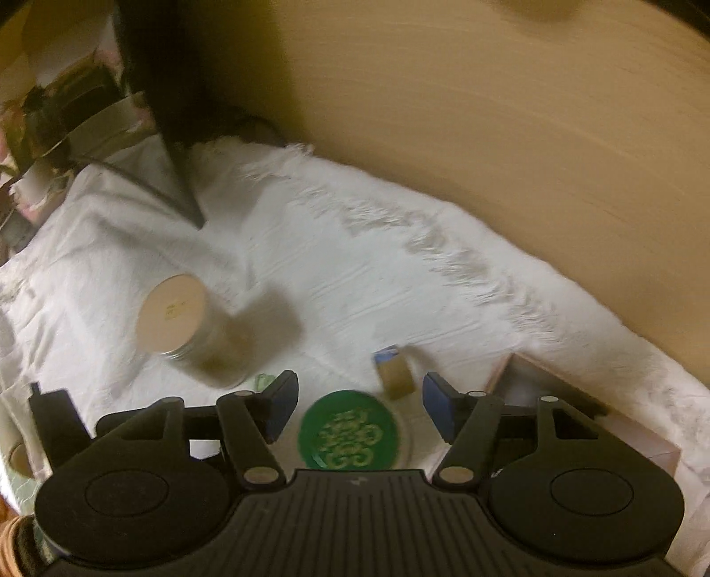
3D distance between the surface at (351, 128) and the surface at (327, 175): 49 mm
depth margin the surface at (419, 338) over the surface at (362, 432): 69 mm
measured depth of the surface at (351, 128): 258 mm
the surface at (514, 381) depth from viewpoint: 229 mm
the surface at (242, 329) distance from viewpoint: 327 mm
depth to the surface at (392, 80): 192 mm
